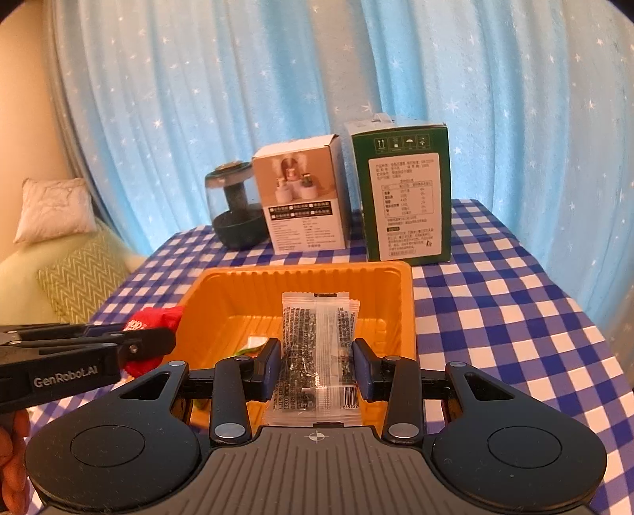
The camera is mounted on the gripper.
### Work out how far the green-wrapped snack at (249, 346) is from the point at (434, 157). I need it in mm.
321 millimeters

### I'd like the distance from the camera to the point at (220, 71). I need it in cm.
65.3 centimeters

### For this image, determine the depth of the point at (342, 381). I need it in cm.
12.6 centimeters

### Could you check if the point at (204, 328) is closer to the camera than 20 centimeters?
No

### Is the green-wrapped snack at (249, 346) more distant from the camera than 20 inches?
No

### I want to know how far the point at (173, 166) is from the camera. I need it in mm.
905 millimeters

